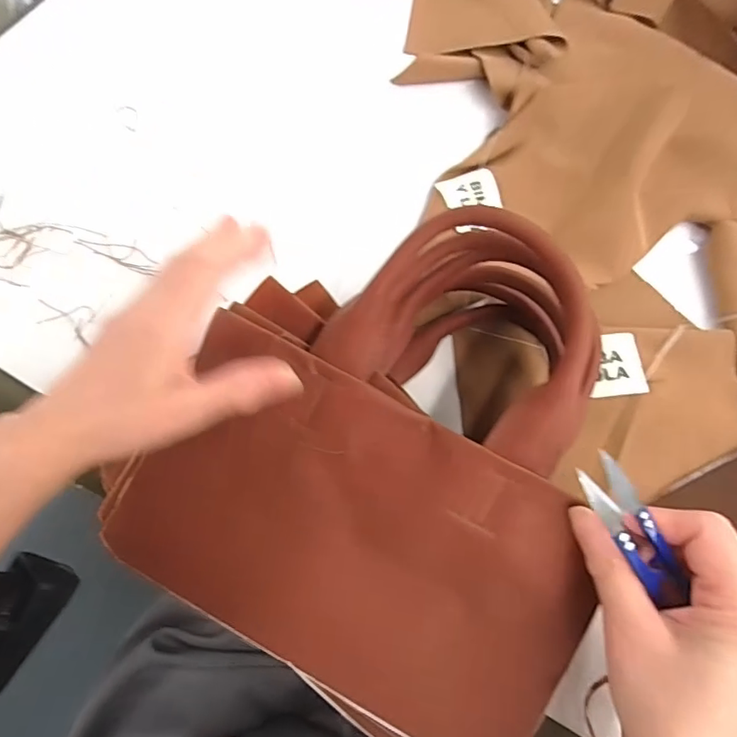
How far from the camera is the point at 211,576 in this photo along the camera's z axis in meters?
0.279

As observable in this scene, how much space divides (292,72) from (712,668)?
0.462 metres

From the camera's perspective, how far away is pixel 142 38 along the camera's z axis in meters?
0.407

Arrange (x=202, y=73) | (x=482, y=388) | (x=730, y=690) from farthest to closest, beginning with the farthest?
(x=202, y=73), (x=482, y=388), (x=730, y=690)

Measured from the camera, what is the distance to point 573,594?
0.260 meters

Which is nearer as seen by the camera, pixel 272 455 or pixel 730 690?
pixel 730 690

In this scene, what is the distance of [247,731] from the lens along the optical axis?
33.4 cm

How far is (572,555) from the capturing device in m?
0.260

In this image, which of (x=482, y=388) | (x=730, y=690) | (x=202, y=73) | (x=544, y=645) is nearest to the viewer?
(x=730, y=690)

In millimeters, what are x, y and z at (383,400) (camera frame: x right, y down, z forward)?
(7, 19, 281)

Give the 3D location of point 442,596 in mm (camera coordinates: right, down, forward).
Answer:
(39, 124, 268)

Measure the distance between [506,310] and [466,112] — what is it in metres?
0.182

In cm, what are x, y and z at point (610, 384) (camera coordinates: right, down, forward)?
(15.7, 1.2, 34.4)

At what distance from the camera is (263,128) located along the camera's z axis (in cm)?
40.0

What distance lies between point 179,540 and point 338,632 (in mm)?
105

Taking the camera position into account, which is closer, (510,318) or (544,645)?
(544,645)

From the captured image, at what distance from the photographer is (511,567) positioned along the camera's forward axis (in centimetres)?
26.4

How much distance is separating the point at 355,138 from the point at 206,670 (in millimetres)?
422

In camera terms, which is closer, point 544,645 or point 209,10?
point 544,645

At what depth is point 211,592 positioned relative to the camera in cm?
27.7

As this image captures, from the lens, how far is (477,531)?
267 millimetres

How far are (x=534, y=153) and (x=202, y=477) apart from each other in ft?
1.109

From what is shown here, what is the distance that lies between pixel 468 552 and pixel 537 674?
0.232 ft
